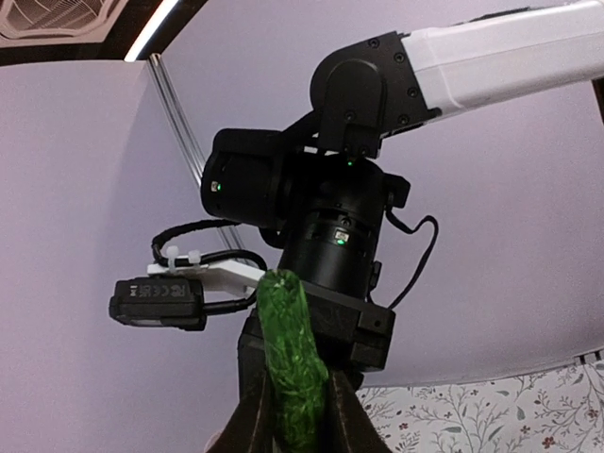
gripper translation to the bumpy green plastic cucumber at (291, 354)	left: 3 millimetres; up: 15 millimetres; forward: 0 millimetres
